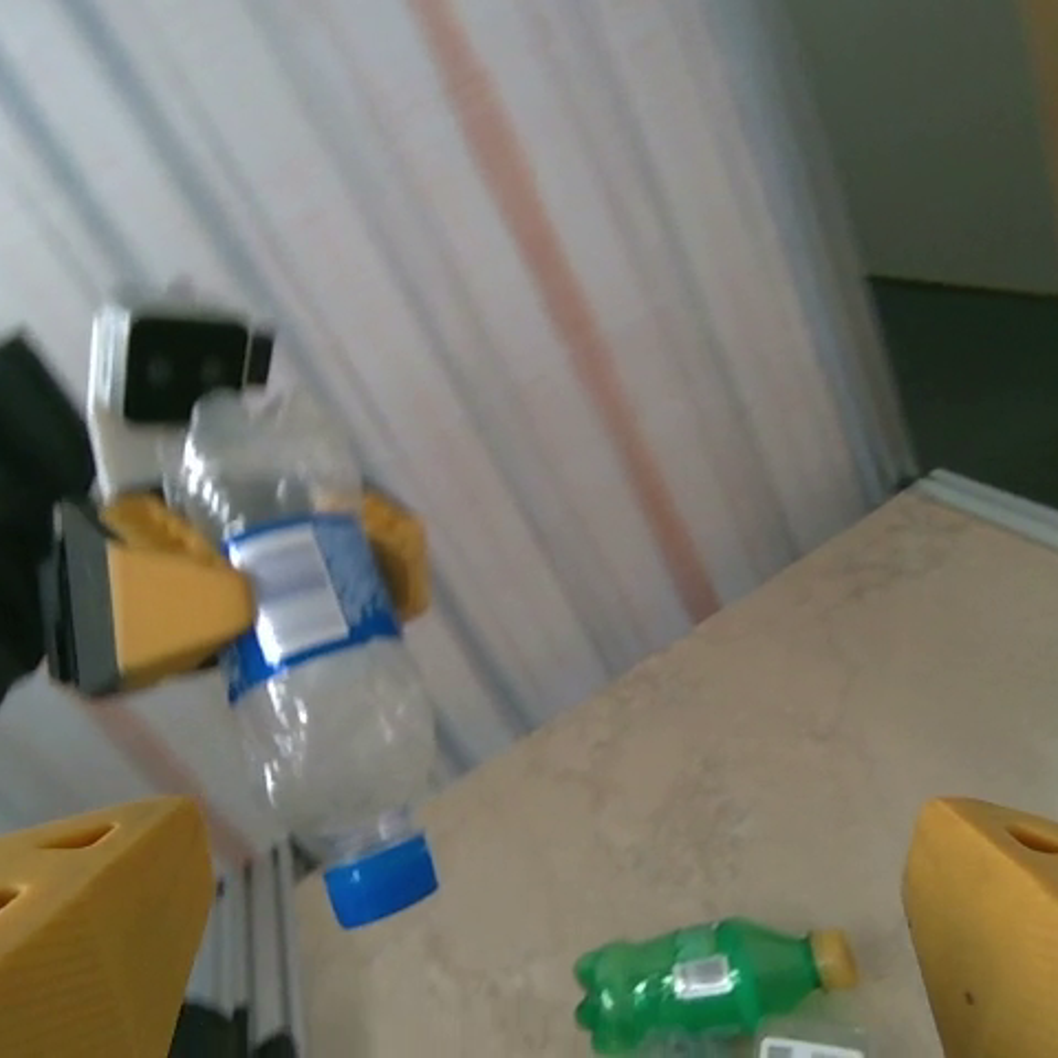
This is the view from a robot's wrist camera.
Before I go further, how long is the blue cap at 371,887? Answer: 3.0cm
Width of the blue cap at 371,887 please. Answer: 1.7cm
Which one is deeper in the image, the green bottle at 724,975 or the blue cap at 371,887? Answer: the green bottle
